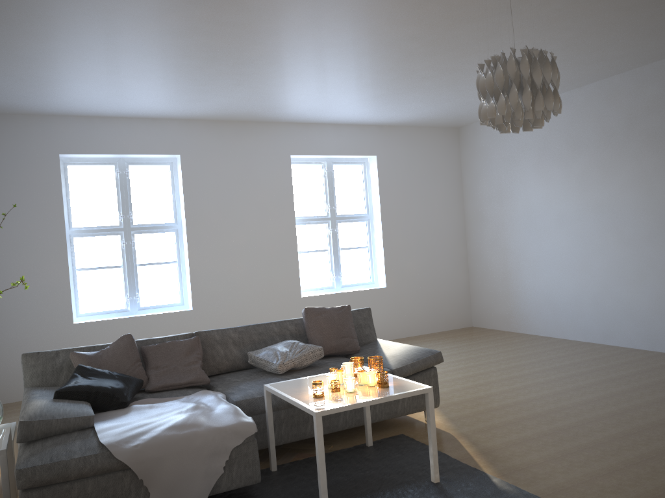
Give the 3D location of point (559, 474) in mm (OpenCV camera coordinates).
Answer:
(1177, 1127, 2986)

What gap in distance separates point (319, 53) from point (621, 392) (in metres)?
3.49

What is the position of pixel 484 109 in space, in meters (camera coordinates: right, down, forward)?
(0.67, -0.66, 2.54)

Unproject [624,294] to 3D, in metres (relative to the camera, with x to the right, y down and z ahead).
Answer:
(3.01, 0.38, 5.93)

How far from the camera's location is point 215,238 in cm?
647

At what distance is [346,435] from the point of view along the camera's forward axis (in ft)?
12.7

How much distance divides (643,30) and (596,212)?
2.11m

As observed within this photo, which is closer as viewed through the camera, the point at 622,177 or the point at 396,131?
the point at 622,177

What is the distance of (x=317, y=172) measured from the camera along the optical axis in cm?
733

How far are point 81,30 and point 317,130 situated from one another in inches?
143

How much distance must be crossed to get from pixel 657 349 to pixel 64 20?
19.0 ft

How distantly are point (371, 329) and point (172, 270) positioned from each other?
9.26ft

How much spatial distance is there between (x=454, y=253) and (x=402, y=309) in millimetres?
1135

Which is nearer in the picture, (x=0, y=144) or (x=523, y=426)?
(x=523, y=426)

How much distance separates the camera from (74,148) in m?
5.84

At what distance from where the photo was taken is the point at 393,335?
24.6 ft

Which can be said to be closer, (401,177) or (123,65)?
(123,65)

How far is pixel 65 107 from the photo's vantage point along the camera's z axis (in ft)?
18.1

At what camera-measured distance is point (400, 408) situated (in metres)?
3.86

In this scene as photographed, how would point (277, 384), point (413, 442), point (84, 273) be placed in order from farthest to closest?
point (84, 273) → point (413, 442) → point (277, 384)

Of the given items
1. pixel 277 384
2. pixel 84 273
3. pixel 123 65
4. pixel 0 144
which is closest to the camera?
pixel 277 384

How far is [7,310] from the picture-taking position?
5.55 meters

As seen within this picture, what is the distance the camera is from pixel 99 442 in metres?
2.71
